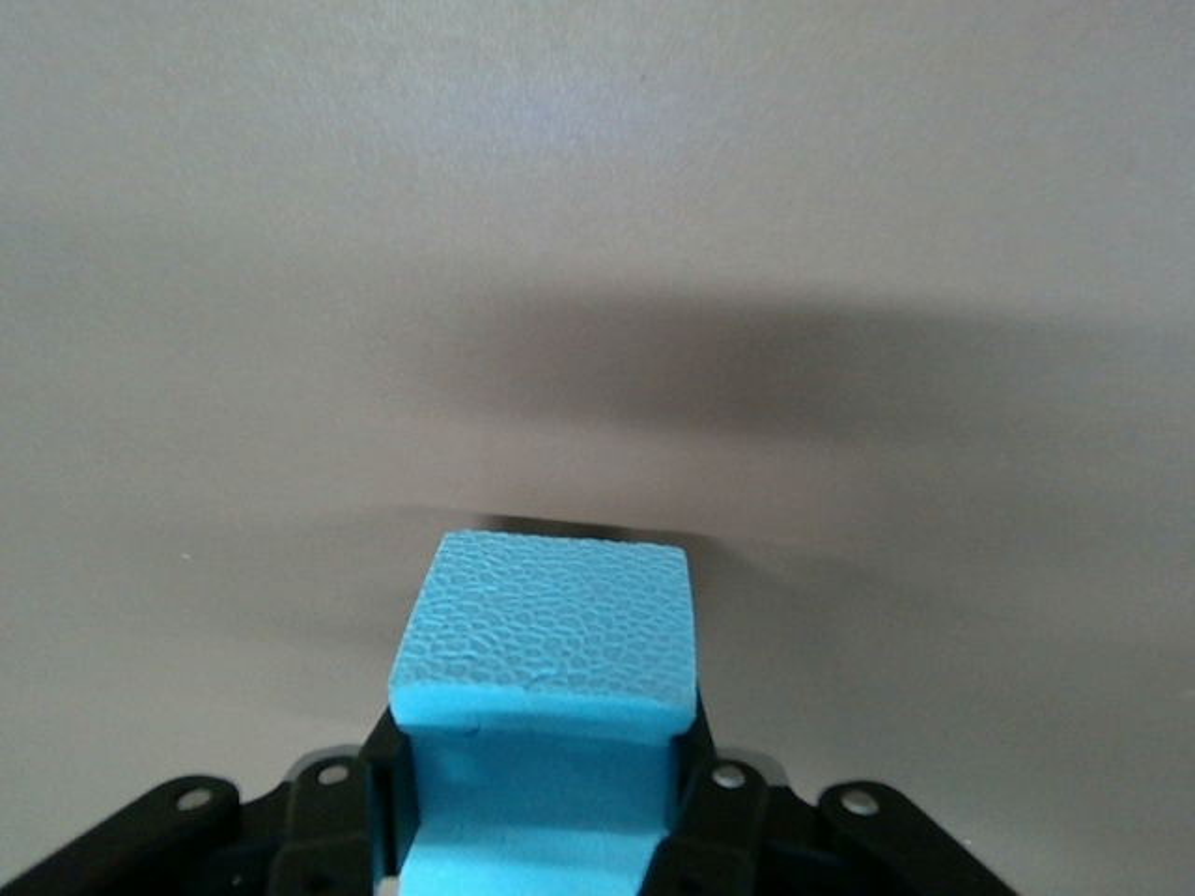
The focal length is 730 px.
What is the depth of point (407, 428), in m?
0.195
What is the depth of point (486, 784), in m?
0.134
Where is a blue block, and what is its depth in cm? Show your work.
Location: (546, 676)
Edges: (393, 713), (693, 713)
Span in the image = 693 - 393 = 300 px
Actual span ~ 5.5 cm
Depth = focal length * actual span / span in the image = 730 * 5.5 / 300 = 13.4 cm
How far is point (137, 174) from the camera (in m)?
0.178
